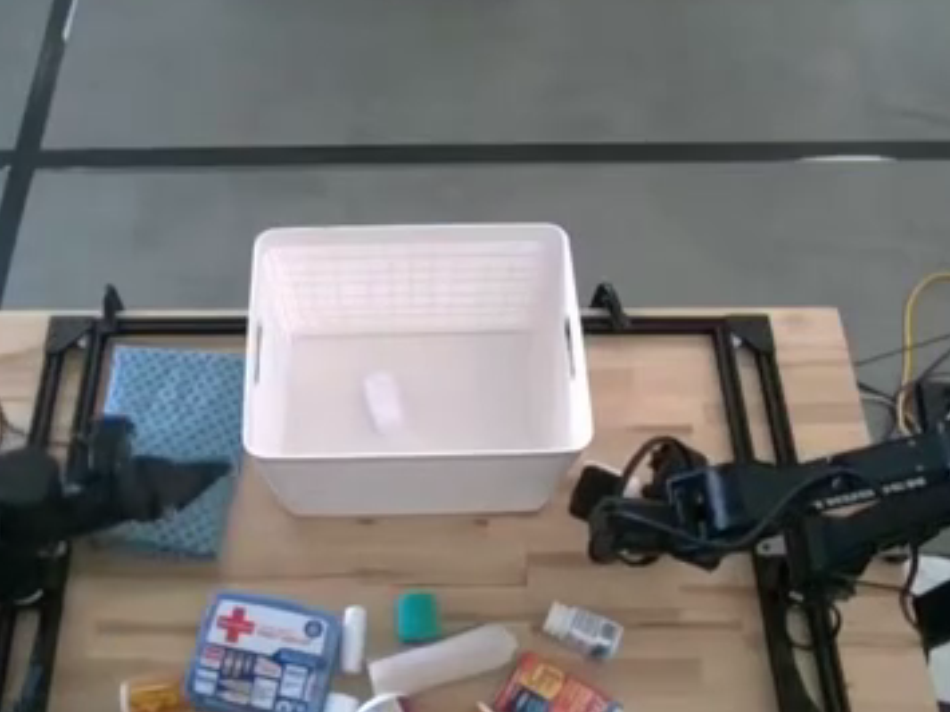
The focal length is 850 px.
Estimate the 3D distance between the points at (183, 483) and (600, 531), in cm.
41.5
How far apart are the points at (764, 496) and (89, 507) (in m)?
0.63
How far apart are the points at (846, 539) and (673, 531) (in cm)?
20.7
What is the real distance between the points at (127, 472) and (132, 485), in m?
0.01
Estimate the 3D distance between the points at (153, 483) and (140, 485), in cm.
3.8
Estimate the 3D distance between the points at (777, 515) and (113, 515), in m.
0.62
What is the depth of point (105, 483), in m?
0.84
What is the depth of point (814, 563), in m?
0.89
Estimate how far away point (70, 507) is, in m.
0.83
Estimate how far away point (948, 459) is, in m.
0.69
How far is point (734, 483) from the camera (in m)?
0.78
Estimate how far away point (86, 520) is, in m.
0.84
